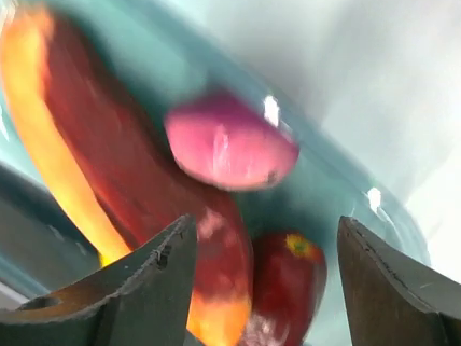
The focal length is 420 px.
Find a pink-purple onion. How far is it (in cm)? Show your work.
Position in the image: (229, 143)
Opposite edges: (175, 109), (277, 181)
Size in pixels = sqrt((277 - 175)^2 + (181 - 109)^2) = 125 px
Actual size ≈ 6.8 cm
Depth = focal length * actual size / size in pixels = 420 * 6.8 / 125 = 22.8 cm
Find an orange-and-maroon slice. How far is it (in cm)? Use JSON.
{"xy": [105, 153], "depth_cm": 26.8}
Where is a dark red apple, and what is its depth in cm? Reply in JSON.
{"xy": [283, 292], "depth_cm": 26.8}
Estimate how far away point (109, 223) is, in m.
0.268
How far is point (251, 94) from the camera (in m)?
0.275
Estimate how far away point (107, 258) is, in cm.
27.3
